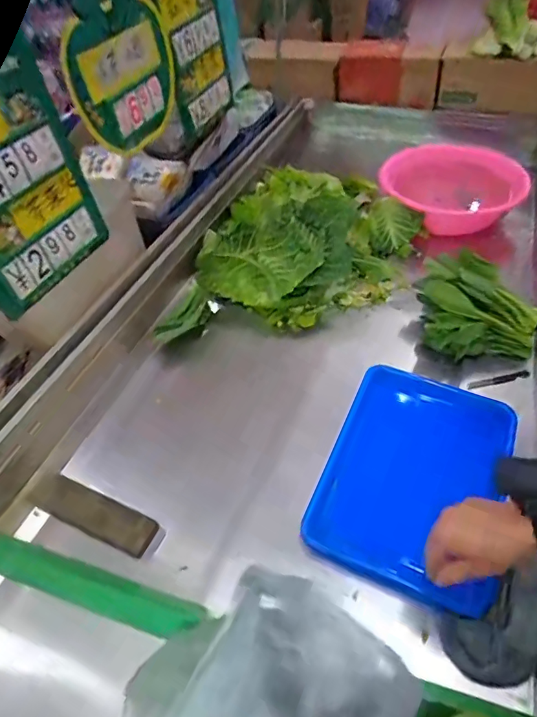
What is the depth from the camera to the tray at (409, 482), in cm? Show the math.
Edge pixels: (457, 387), (390, 589)
Physical span across the line of sight ≈ 31.3 cm
Span in pixels = √((457 − 390)² + (589 − 387)²) = 213 px
Focal length ≈ 460 px
Depth = focal length × physical span / span in pixels = 460 × 31.3 / 213 = 67.6 cm
